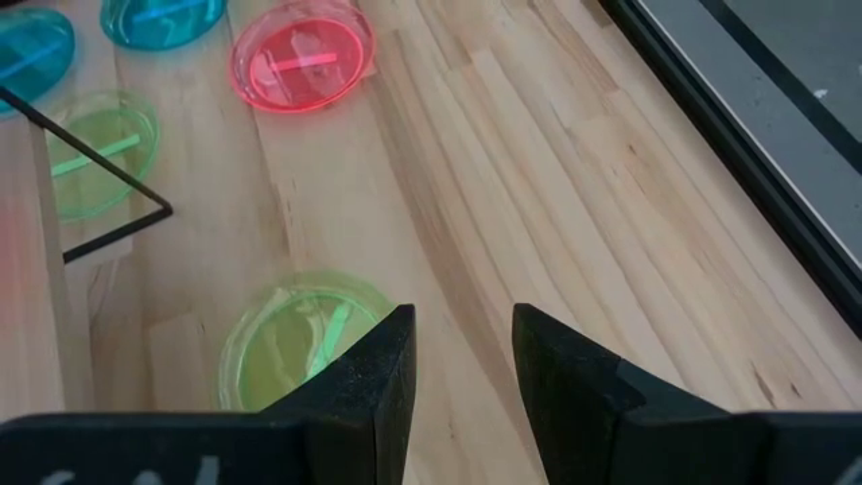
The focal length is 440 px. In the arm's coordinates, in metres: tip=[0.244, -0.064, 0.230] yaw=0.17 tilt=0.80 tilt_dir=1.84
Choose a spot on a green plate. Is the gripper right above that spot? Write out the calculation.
Green plate: at (290, 342)
Where the gripper would land: (473, 407)
Gap right in the image ~ -0.147 m
Gap up in the image ~ 0.051 m
Image right, in the arm's axes = (cos(yaw), sin(yaw)) = (cos(0.17), sin(0.17)) = (0.986, 0.169)
Image up, in the arm's axes = (-sin(yaw), cos(yaw)) = (-0.169, 0.986)
Move = gap right * image right + gap up * image up = -0.147 * (0.986, 0.169) + 0.051 * (-0.169, 0.986) = (-0.154, 0.025) m
New position = tip + move = (0.244, -0.064) + (-0.154, 0.025) = (0.090, -0.039) m
Length of the move = sqrt((-0.154)**2 + 0.025**2) = 0.156 m
Lined up (within 0.02 m)? 0.156 >= 0.02, so no
